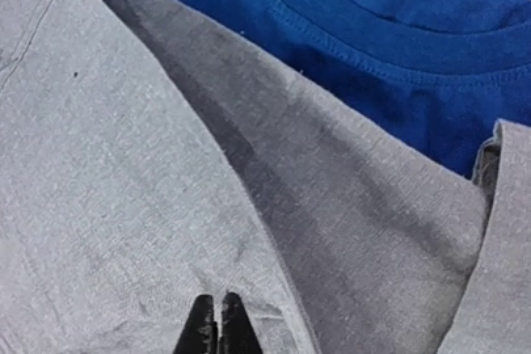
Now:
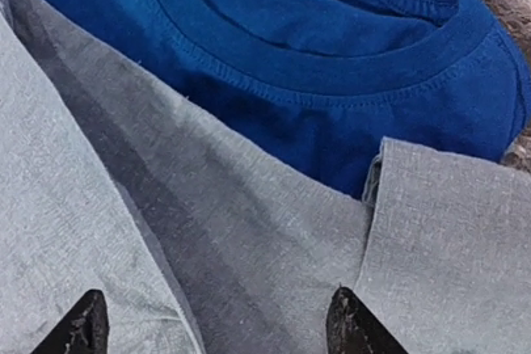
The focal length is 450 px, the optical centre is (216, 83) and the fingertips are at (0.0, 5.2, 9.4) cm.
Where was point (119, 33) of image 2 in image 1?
[212, 1]
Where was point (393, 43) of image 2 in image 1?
[503, 22]
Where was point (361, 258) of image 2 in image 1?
[478, 248]
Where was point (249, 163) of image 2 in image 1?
[369, 145]
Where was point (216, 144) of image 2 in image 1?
[332, 124]
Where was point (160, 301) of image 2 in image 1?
[262, 298]
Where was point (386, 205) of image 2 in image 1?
[505, 191]
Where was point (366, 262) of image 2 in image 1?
[483, 253]
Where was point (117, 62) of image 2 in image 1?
[214, 32]
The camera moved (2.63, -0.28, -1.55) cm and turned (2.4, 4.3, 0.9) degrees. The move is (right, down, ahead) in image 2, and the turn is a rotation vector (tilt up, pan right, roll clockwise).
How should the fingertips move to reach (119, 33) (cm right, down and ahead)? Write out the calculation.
Same point in image 1: (212, 1)
Lens distortion: small
Corrected for the turn = (212, 1) rotated by (-2.4, -4.3, -0.9) degrees = (177, 20)
Disparity in x = 177 - 119 = 58 px
Pixels from centre = 177 - 216 = -39 px
Depth = (focal length * move right - pixels from centre * move ahead) / disparity = (450 * 2.63 - (-39) * (-1.55)) / 58 = (1183.5 - 60.45) / 58 = 1123.05 / 58 = 19.4 cm
Right of the camera = (x - centre x) * depth / focal length = (119 - 216) * 19.4 / 450 = -4.2 cm
Down from the camera = (y - centre y) * depth / focal length = (33 - 83) * 19.4 / 450 = -2.2 cm
From the fingertips = (right, down, depth) - fingertips = (-4.2, -2.2, 19.4) - (0.0, 5.2, 9.4) = (-4.2, -7.4, 10.0) cm
Between the fingers? no
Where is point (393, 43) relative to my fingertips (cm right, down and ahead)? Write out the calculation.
Same point in image 1: (503, 22)
Lens distortion: too large to triangulate
Depth by eye ~ 16.9 cm
Right of the camera ~ 7.1 cm
Down from the camera ~ -1.6 cm
From the fingertips = (right, down, depth) - fingertips = (7.1, -1.6, 16.9) - (0.0, 5.2, 9.4) = (7.1, -6.8, 7.5) cm
Between the fingers? no
